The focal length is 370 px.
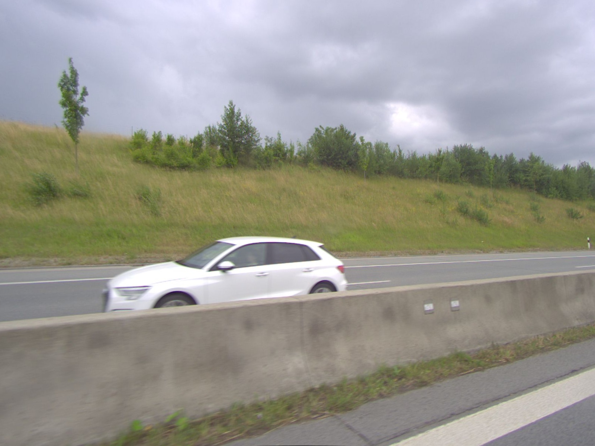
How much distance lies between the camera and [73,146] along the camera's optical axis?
2257cm

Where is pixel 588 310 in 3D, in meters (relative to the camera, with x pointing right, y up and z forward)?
(4.84, -1.39, 5.98)

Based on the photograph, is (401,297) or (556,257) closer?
(401,297)

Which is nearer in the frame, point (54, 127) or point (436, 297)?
point (436, 297)

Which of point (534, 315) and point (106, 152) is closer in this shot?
point (534, 315)

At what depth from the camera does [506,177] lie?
58.0 metres

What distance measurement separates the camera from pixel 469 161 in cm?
5278

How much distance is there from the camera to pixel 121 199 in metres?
20.9

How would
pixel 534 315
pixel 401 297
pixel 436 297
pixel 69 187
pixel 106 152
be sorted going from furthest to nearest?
pixel 106 152 > pixel 69 187 > pixel 534 315 > pixel 436 297 > pixel 401 297

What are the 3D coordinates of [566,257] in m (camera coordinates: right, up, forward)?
(15.39, -1.90, 20.62)

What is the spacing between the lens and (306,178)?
34.3 m

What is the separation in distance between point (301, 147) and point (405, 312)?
35.7 meters

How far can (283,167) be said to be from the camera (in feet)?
116

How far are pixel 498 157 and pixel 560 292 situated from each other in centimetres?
5902

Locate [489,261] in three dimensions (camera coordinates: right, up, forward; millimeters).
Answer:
(9197, -1793, 17376)

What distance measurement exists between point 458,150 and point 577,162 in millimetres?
34004

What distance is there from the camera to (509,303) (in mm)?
5043

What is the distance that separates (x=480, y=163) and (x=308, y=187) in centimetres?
3307

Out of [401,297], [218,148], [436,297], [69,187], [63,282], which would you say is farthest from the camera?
[218,148]

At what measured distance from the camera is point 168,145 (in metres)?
28.0

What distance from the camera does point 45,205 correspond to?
18202mm

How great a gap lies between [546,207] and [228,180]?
40869 mm

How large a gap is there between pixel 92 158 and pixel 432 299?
1070 inches
